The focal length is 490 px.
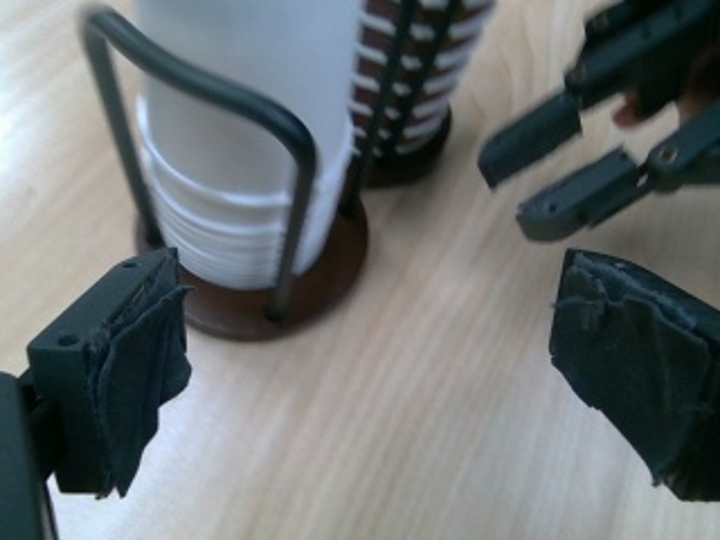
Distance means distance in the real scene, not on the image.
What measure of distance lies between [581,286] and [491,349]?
0.145 m

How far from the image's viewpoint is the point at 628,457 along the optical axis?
0.220 metres

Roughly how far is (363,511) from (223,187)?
13.1 centimetres

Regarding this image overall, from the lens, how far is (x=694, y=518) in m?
0.214

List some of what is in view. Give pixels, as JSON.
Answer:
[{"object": "white cups", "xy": [257, 136]}]

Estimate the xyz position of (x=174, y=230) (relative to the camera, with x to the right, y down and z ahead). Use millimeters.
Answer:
(-71, -15, 180)

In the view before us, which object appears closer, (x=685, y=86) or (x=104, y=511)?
(x=104, y=511)

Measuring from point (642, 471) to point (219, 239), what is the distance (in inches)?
7.96

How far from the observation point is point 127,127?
14.5 centimetres

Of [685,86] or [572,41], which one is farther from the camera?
[572,41]

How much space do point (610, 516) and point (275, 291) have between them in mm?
164

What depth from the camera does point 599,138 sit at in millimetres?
317

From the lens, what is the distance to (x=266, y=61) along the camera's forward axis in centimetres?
11.6

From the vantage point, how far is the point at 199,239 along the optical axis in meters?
0.176

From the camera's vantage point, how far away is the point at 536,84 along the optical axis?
0.333 meters

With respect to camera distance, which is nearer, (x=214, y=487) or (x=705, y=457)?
(x=705, y=457)

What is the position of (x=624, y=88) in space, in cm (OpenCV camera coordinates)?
(9.8, -6.8, 19.1)

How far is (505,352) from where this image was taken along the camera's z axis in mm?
232
